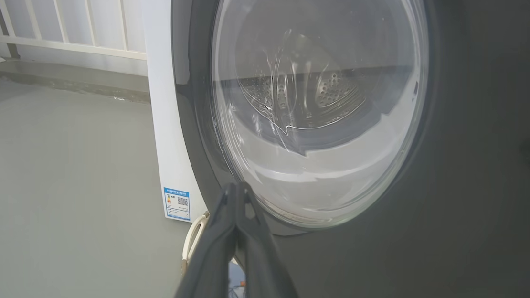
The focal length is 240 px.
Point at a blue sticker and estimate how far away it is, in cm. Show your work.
Position in the image: (176, 203)
Opposite edges: (164, 205), (190, 203)
Size in the image = sqrt((190 - 164)**2 + (205 - 203)**2) = 26 px
Real size ~ 7.0 cm
Depth = focal length * real size / size in the image = 240 * 7.0 / 26 = 64.6 cm
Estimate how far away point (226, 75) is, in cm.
42.0
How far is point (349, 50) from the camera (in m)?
0.387
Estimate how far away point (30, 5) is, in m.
1.167
